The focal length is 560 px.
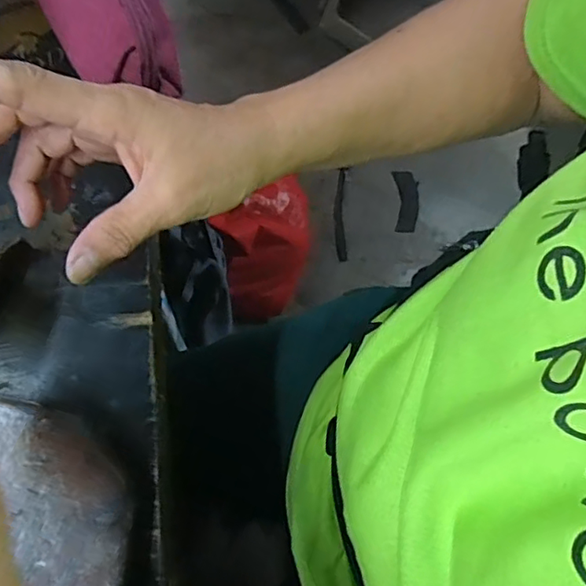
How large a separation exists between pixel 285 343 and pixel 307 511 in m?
0.144

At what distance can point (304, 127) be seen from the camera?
297 mm

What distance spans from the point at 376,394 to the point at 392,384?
0.013 metres

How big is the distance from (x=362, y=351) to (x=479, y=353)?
4.56 inches

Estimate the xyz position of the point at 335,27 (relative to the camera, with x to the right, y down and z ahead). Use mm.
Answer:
(89, -579, 1282)

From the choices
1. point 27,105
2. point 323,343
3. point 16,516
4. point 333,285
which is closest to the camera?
point 27,105

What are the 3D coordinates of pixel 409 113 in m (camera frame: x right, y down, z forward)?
(0.064, -0.099, 0.328)

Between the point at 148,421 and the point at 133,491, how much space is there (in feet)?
0.139

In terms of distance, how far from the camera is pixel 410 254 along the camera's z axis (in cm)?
119.0

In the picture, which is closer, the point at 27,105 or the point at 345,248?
the point at 27,105

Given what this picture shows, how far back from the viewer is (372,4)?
139.6cm

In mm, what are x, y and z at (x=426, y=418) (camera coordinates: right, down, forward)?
(58, 56, 254)

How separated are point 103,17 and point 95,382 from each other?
0.761 feet

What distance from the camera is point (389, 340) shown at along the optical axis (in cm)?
33.7

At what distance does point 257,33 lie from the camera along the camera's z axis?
1296 mm

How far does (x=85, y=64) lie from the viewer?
0.366 meters

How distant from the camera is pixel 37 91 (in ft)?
0.756

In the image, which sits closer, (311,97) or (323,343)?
(311,97)

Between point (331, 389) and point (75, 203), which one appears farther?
point (331, 389)

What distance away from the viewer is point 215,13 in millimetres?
1302

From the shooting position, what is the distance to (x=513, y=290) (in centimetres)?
23.4

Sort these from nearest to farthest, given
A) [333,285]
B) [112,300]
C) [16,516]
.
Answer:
[16,516], [112,300], [333,285]

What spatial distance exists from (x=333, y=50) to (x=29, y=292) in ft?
3.643
